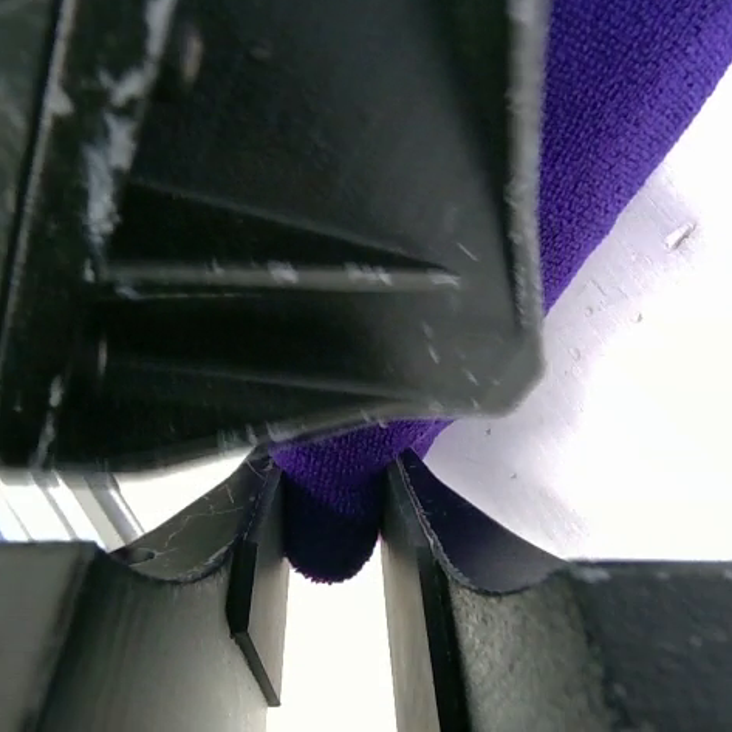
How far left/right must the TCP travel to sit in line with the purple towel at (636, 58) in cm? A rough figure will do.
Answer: right 5cm
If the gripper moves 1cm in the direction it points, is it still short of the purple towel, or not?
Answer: yep
